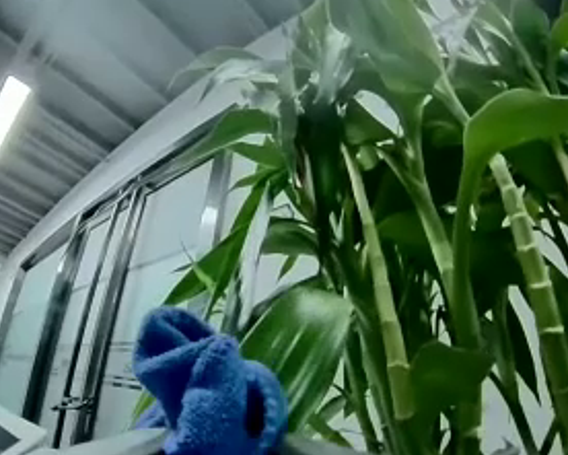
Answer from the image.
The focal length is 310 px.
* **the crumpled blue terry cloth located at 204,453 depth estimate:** 0.2ft.
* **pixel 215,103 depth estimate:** 5.8ft.
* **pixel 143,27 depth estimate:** 6.0ft.
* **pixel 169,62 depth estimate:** 6.8ft.
